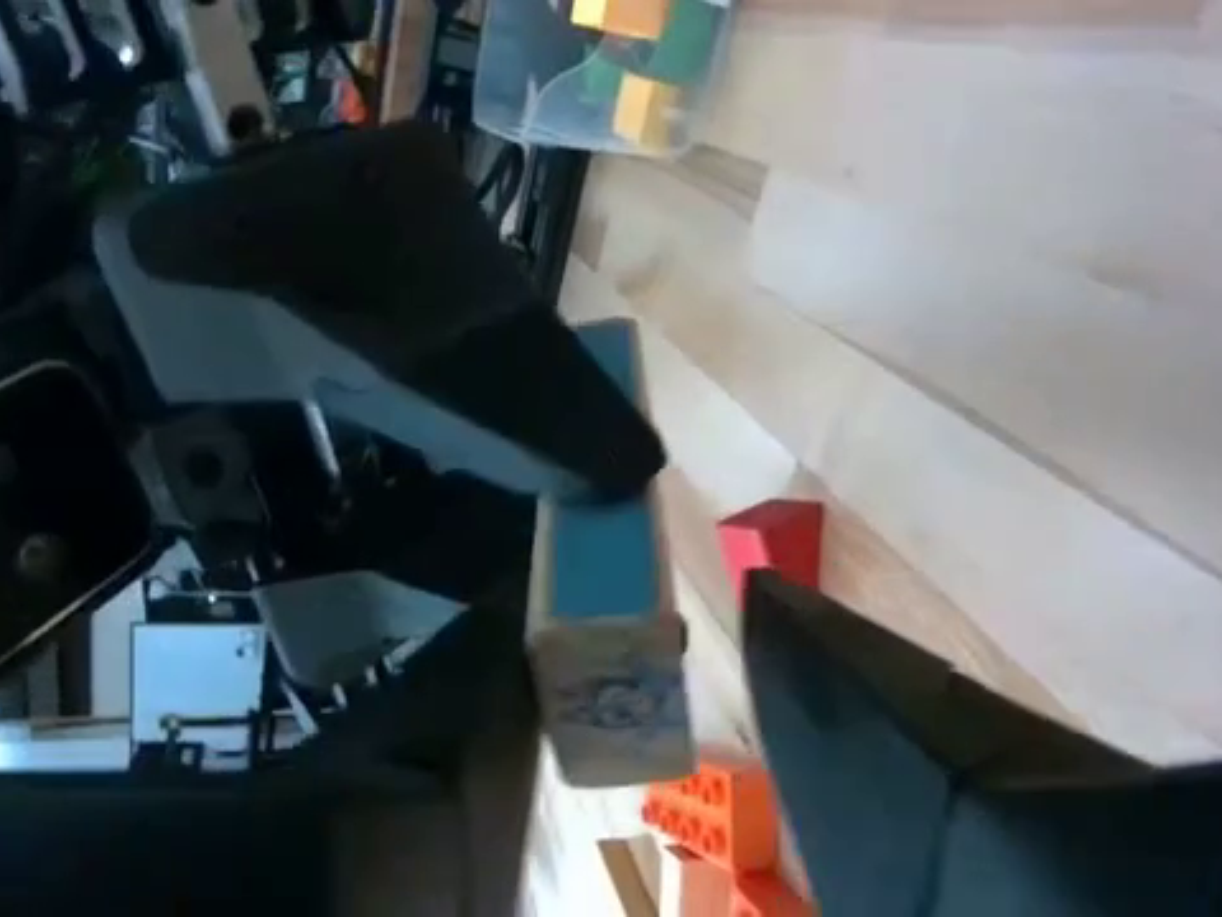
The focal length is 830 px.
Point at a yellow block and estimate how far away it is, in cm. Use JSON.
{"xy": [645, 103], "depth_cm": 37.4}
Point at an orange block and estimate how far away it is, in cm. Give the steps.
Location: (714, 806)
Edges: (705, 858), (721, 762)
Span in the image = sqrt((721 - 705)^2 + (858 - 762)^2) = 97 px
Real span ≈ 3.4 cm
Distance from the camera = focal length * real span / span in the image = 830 * 3.4 / 97 = 29.1 cm
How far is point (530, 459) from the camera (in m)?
0.10
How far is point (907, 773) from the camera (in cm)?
6.5
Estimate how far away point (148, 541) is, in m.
0.16
